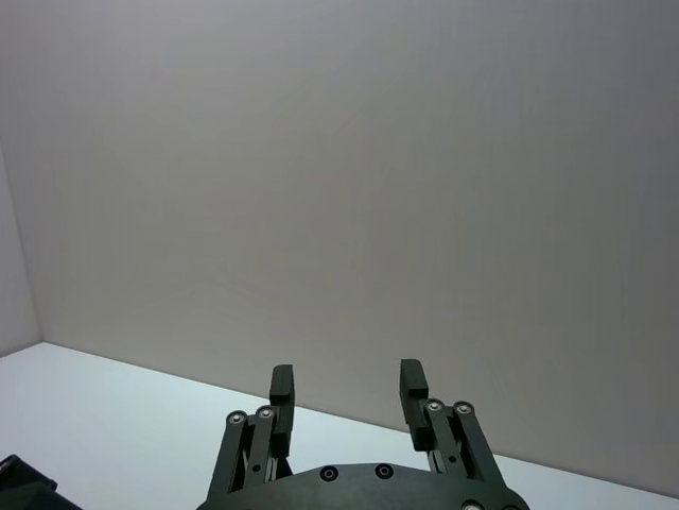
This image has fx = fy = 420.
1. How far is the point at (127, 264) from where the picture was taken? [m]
That's 0.601 m.
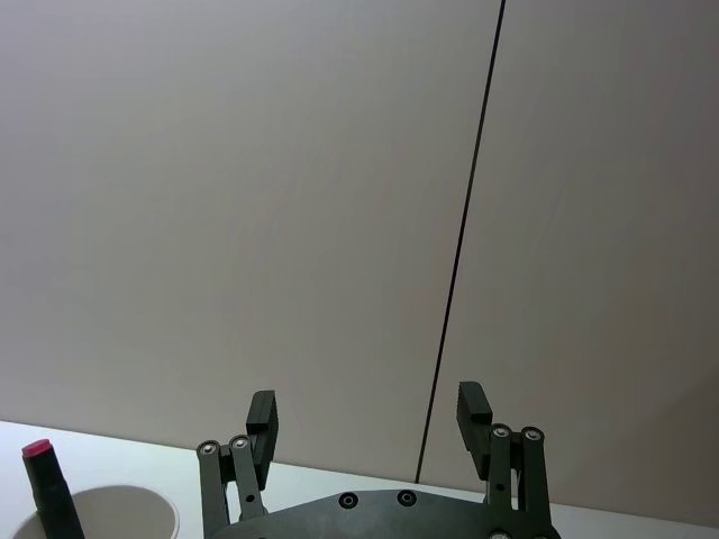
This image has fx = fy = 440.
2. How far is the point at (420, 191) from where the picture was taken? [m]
That's 0.446 m.
